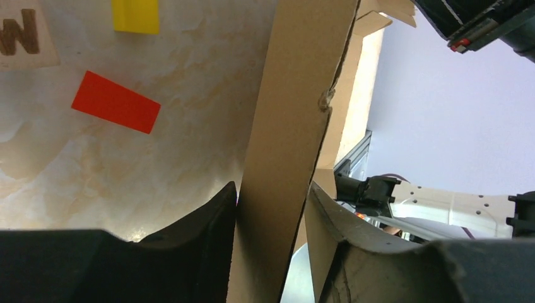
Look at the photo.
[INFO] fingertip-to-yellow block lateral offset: Left by 8.9 cm.
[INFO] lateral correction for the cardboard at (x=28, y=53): Left by 11.0 cm.
